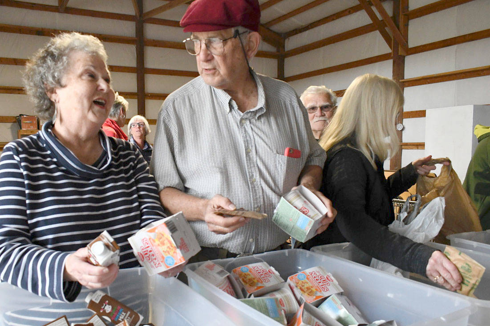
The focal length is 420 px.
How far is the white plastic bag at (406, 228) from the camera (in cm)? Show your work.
Opposite edges: (438, 197), (385, 272)
Actual size: about 32.8 cm
Size in pixels = sqrt((438 - 385)^2 + (272 - 197)^2) = 92 px
Depth = focal length * actual size / size in pixels = 420 * 32.8 / 92 = 149.7 cm
